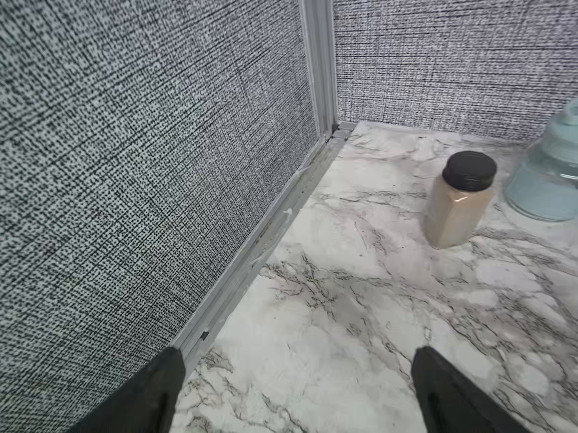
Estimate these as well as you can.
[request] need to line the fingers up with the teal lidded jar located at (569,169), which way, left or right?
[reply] right
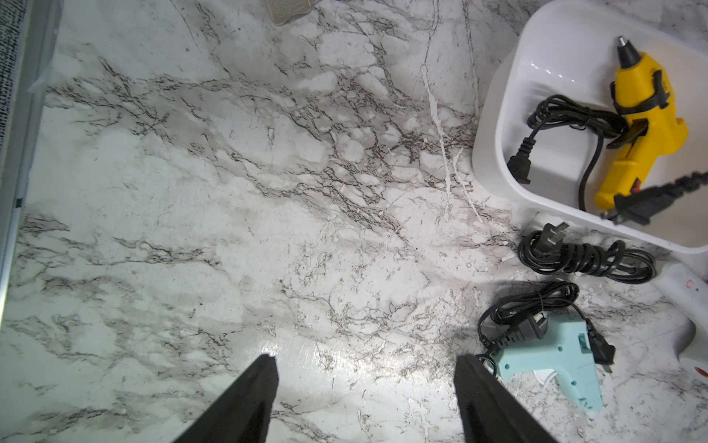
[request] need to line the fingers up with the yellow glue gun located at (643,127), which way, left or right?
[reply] right
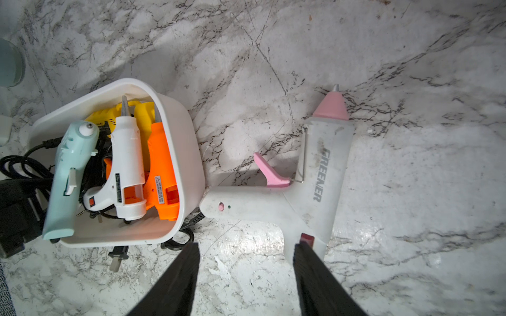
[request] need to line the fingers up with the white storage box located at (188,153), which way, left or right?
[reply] left
